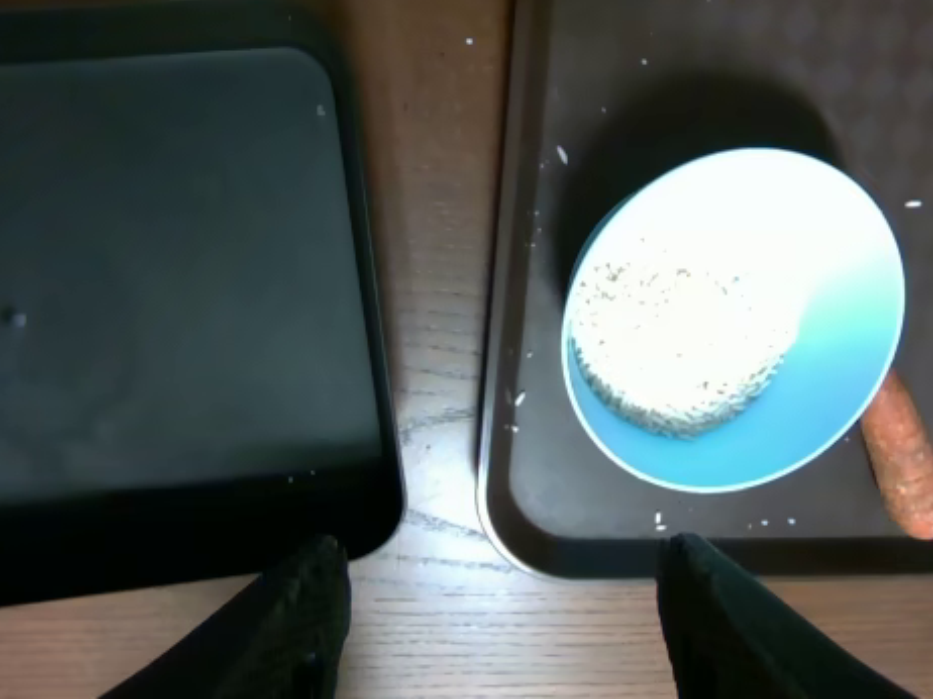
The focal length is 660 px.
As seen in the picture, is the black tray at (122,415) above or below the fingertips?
above

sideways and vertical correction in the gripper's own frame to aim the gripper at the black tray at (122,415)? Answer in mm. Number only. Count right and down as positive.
(-143, 65)

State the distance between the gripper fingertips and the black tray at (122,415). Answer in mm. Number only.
210

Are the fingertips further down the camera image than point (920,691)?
no

